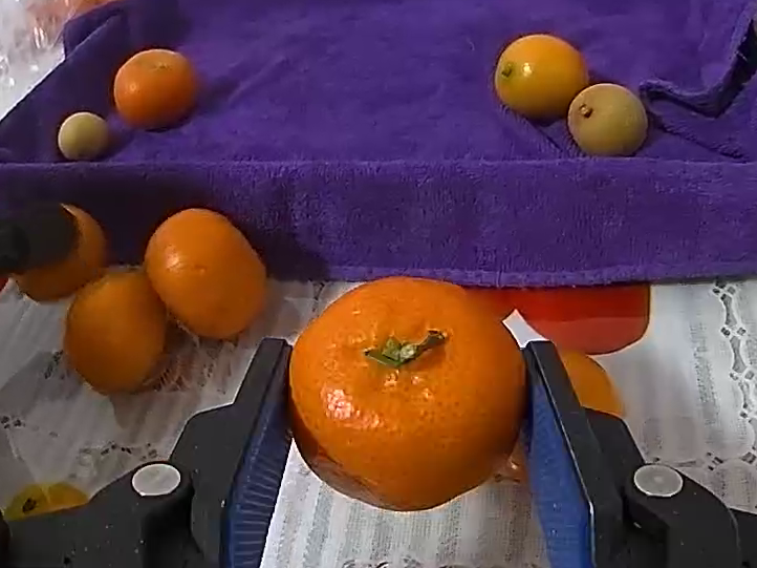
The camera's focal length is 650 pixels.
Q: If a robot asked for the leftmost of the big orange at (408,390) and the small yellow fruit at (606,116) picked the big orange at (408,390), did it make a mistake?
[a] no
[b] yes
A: [a]
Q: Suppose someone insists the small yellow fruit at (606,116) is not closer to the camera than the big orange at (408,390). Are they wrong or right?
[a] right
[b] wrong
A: [a]
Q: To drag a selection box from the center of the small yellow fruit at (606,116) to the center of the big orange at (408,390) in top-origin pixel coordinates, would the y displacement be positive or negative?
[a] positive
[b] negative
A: [a]
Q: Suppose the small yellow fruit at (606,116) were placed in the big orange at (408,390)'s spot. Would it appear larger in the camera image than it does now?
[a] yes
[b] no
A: [a]
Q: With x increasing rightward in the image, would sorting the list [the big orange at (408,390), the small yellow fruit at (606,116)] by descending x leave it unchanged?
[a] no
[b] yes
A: [a]
